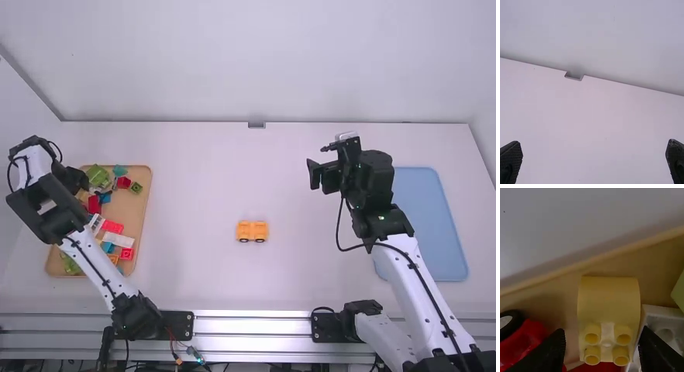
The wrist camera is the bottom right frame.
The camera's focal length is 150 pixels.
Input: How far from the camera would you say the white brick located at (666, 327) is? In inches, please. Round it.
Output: 3 in
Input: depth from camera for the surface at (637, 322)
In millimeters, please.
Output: 76 mm
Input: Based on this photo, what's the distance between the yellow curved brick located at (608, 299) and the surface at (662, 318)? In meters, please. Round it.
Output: 0.04 m
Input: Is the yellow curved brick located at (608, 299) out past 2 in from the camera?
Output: yep
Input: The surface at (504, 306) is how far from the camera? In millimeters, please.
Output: 105 mm
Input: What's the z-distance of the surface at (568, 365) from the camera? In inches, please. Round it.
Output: 5 in
